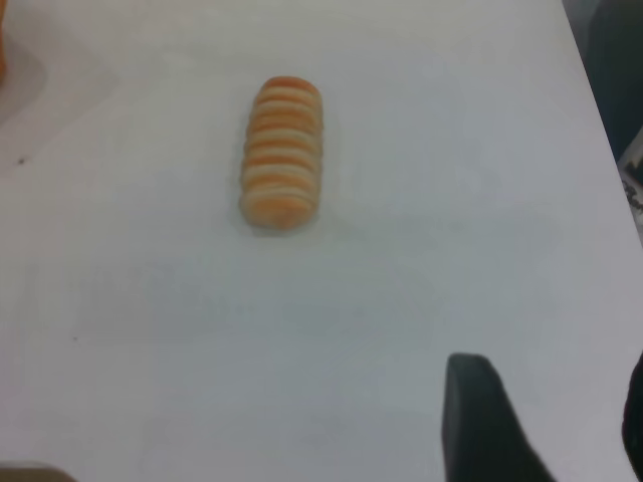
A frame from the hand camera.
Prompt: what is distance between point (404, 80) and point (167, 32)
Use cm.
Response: 23.4 cm.

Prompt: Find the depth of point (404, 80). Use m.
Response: 0.579 m.

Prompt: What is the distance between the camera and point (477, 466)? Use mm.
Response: 85 mm.

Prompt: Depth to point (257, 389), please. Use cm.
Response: 42.4 cm.

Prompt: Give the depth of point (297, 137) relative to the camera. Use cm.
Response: 48.6 cm.

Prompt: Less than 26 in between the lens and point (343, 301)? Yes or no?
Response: Yes.

